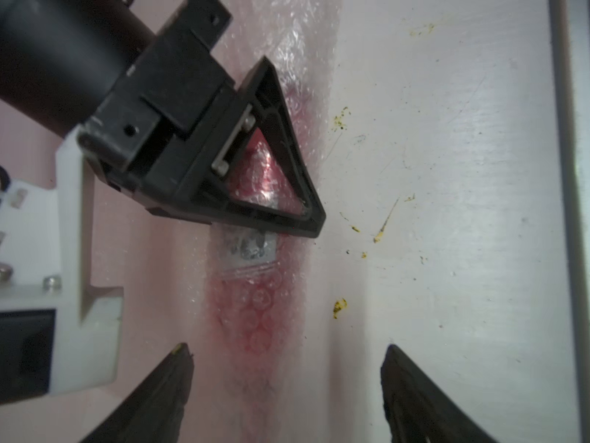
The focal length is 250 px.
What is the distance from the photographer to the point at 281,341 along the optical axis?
17.9 centimetres

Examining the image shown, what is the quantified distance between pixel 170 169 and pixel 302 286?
12.4cm

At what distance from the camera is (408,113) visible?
0.160m

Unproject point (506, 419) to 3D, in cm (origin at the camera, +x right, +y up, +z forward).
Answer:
(11.3, -10.0, 14.0)

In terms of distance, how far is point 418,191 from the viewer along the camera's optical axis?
157 mm

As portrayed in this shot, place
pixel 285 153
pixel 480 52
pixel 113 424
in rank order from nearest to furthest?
pixel 113 424, pixel 285 153, pixel 480 52

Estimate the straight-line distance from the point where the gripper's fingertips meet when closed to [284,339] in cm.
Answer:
8.8

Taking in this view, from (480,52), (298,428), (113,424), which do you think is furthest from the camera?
(298,428)

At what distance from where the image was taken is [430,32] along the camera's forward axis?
0.158 meters

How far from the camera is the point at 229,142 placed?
89 millimetres

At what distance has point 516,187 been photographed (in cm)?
14.3

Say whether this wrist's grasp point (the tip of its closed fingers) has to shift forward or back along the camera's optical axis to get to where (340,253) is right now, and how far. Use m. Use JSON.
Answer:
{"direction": "forward", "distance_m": 0.073}

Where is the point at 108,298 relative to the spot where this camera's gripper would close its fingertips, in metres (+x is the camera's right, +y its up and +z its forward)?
(-0.071, 0.020, 0.001)

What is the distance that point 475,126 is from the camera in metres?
0.149

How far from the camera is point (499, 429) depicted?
5.56 inches

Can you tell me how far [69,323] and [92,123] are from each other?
2.62 inches

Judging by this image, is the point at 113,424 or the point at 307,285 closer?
the point at 113,424

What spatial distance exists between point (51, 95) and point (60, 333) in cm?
7.6

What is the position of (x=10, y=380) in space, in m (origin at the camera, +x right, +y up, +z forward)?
(-0.090, -0.047, 0.074)

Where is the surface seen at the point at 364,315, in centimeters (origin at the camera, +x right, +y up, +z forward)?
(4.4, -5.7, 16.3)

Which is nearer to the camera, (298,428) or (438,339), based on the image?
(438,339)

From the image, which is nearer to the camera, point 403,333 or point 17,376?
point 17,376

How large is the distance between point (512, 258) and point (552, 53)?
0.106 metres

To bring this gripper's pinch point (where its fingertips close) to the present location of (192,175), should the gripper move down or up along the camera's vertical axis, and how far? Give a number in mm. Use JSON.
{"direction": "up", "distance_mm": 63}

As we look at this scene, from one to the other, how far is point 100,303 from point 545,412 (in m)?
0.219

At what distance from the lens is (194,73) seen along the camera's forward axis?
7.8cm

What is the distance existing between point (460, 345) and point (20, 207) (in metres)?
0.215
